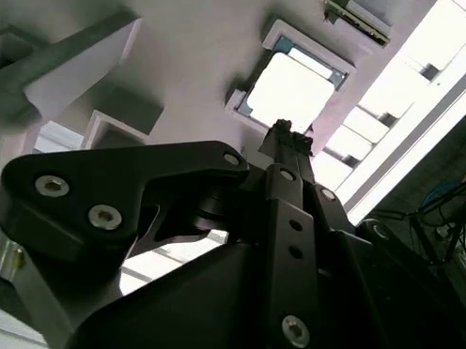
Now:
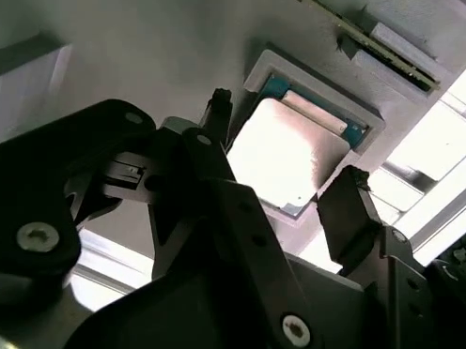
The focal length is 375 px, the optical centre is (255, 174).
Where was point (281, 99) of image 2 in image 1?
[287, 54]
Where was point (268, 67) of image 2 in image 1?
[279, 31]
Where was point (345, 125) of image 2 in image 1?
[330, 72]
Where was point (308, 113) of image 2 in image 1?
[306, 63]
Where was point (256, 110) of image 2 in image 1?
[271, 61]
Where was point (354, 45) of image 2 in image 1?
[335, 16]
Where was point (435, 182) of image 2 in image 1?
[397, 119]
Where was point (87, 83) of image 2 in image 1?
[151, 45]
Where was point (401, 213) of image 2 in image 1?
[373, 145]
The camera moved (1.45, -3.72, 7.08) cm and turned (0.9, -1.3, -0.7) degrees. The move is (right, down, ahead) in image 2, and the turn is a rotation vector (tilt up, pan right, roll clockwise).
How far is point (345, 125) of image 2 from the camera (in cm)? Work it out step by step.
Same point in image 1: (330, 72)
Lens distortion: small
Corrected for the turn = (330, 72) rotated by (-0.9, 1.3, 0.7) degrees = (340, 79)
Parallax in y = 79 - 125 = -46 px
Pixels from centre = 79 - 174 = -95 px
Depth = (focal length * move down - pixels from centre * move ahead) / parallax = (375 * (-3.72) - (-95) * 7.08) / (-46) = (-1395 - (-672.6)) / (-46) = -722.4 / (-46) = 15.7 cm
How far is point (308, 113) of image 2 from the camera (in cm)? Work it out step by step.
Same point in image 1: (306, 63)
Lens distortion: small
Corrected for the turn = (306, 63) rotated by (-0.9, 1.3, 0.7) degrees = (316, 70)
Parallax in y = 70 - 113 = -43 px
Pixels from centre = 70 - 174 = -104 px
Depth = (focal length * move down - pixels from centre * move ahead) / parallax = (375 * (-3.72) - (-104) * 7.08) / (-43) = (-1395 - (-736.32)) / (-43) = -658.68 / (-43) = 15.3 cm
